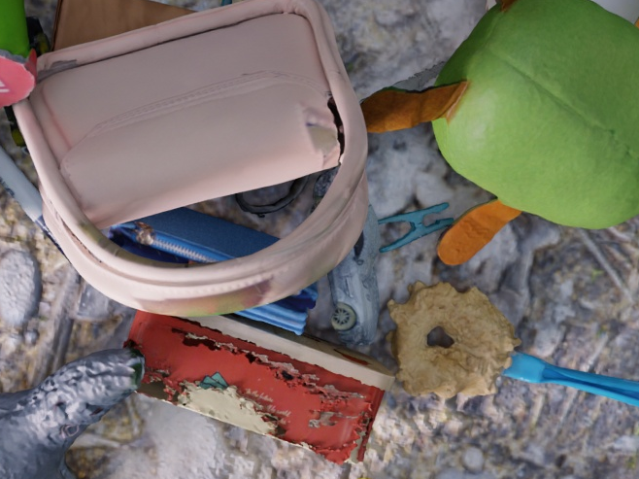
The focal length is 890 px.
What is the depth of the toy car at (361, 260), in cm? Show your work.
Endpoints: (335, 170), (355, 349)
True span ≈ 11.9 cm
Apparent span = √((355 - 335)² + (349 - 170)²) = 180 px
Distance from the camera = focal length · true span / apparent span = 890 · 11.9 / 180 = 58.8 cm
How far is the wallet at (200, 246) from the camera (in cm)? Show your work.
Endpoints: (115, 225), (301, 334)
True span ≈ 13.8 cm
Apparent span = √((301 - 115)² + (334 - 225)²) = 216 px
Distance from the camera = focal length · true span / apparent span = 890 · 13.8 / 216 = 56.9 cm
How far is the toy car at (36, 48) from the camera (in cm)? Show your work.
Endpoints: (40, 21), (12, 138)
True span ≈ 8.0 cm
Apparent span = √((40 - 12)² + (138 - 21)²) = 120 px
Distance from the camera = focal length · true span / apparent span = 890 · 8.0 / 120 = 59.3 cm
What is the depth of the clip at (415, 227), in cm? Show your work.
Endpoints: (378, 223), (449, 204)
True span ≈ 5.0 cm
Apparent span = √((449 - 378)² + (223 - 204)²) = 73 px
Distance from the camera = focal length · true span / apparent span = 890 · 5.0 / 73 = 61.0 cm
